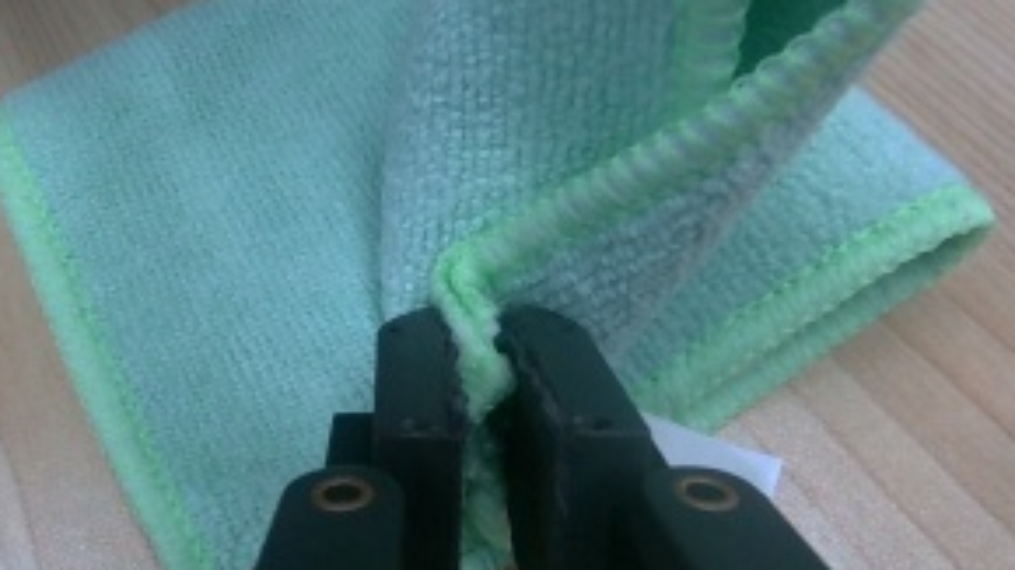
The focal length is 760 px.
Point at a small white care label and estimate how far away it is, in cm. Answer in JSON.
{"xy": [691, 449], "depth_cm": 9.1}
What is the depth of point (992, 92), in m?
0.133
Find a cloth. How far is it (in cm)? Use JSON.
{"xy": [477, 117], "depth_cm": 9.6}
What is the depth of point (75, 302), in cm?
12.9
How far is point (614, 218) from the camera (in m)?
0.091
